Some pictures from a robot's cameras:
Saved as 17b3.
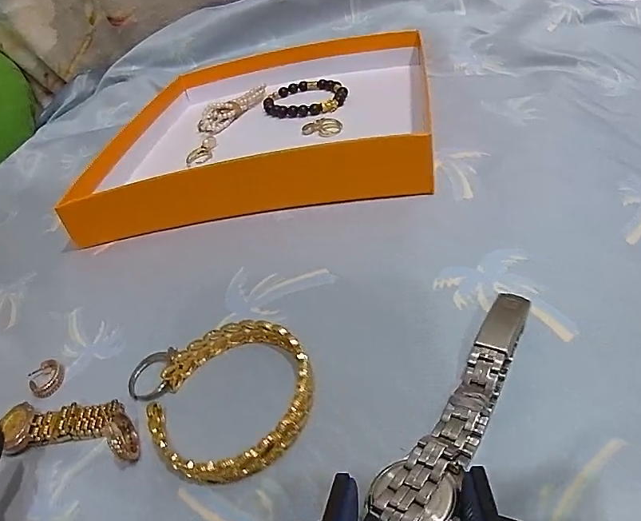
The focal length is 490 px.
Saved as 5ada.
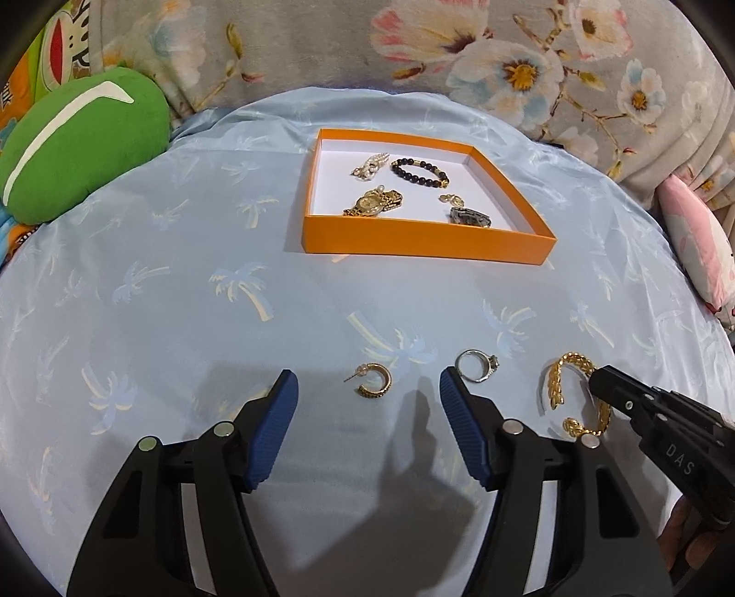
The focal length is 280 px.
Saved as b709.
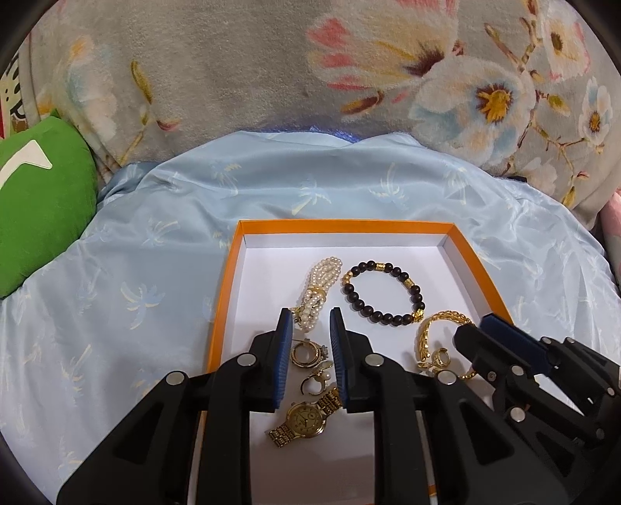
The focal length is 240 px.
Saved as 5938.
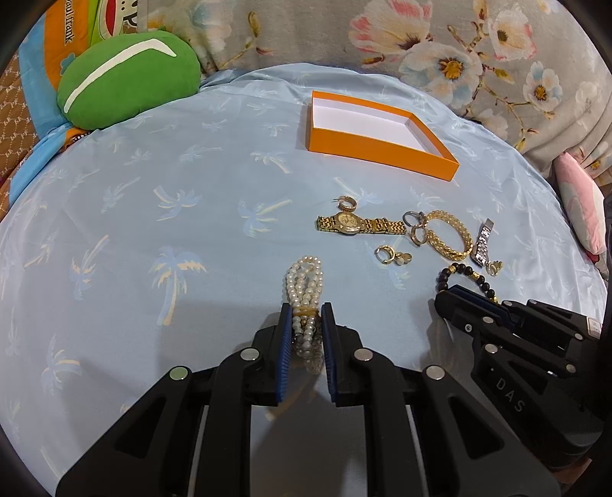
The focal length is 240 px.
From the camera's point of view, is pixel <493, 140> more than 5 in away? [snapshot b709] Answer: yes
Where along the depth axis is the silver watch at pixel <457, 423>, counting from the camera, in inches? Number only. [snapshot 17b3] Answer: 5.0
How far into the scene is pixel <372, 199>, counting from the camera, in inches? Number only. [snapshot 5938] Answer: 8.5
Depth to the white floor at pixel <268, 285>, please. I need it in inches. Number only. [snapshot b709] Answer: 7.3
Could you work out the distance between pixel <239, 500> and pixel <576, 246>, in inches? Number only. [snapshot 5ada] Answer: 14.2
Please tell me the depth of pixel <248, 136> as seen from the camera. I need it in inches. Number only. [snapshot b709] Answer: 10.1
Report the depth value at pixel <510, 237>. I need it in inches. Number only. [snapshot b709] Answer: 8.4
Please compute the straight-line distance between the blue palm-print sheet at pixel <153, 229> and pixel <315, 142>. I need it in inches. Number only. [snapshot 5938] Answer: 7.7
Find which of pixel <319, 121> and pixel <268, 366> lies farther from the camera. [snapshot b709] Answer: pixel <319, 121>
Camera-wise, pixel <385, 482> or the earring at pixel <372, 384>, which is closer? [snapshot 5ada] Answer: pixel <385, 482>
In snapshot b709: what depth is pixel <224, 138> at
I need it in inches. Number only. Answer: 10.1
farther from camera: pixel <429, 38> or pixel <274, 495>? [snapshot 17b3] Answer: pixel <429, 38>
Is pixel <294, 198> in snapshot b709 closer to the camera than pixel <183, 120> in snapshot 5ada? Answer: yes
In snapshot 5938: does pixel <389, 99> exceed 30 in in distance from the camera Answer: no
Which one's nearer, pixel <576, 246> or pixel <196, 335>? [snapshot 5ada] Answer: pixel <196, 335>
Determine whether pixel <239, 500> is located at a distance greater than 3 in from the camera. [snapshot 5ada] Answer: no
